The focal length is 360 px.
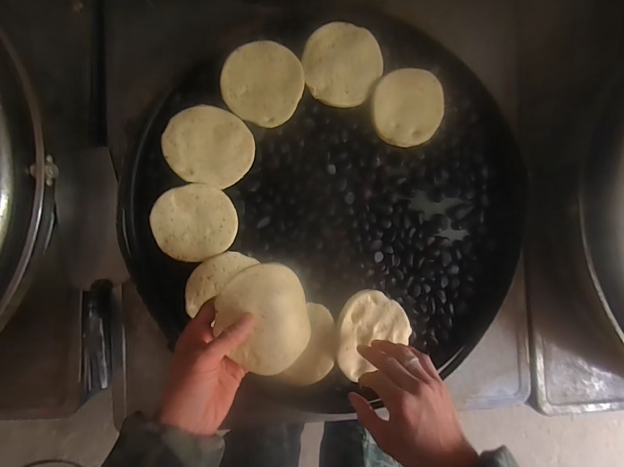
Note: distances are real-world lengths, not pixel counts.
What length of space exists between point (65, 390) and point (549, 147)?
812 millimetres

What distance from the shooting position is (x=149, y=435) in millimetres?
306

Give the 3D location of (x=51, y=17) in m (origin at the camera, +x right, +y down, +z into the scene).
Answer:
(-0.373, -0.310, 0.512)

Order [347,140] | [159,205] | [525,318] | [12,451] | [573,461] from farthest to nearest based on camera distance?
[573,461] > [12,451] > [525,318] > [347,140] > [159,205]

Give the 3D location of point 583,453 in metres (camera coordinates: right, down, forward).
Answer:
(1.013, 0.825, 1.332)

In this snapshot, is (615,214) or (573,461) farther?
(573,461)

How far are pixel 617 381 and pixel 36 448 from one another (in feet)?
4.935

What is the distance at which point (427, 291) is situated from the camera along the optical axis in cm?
52.7

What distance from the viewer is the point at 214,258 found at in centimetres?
47.6

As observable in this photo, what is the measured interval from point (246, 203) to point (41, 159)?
0.246m

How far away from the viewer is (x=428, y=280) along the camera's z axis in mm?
527

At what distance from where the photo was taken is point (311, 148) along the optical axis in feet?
1.691

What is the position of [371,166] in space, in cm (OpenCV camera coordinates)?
(8.7, -9.8, 52.2)

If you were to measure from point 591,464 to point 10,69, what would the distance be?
1.978 m

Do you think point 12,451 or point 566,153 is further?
point 12,451

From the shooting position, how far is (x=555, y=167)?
0.563 meters

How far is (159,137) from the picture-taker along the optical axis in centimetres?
48.0

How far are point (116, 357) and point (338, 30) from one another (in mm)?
562

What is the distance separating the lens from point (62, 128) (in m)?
0.516

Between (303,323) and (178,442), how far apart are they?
0.159m

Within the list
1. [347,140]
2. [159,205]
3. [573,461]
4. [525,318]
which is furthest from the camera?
[573,461]

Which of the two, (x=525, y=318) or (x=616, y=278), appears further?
(x=525, y=318)

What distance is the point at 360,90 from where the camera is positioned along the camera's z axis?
51.1 cm
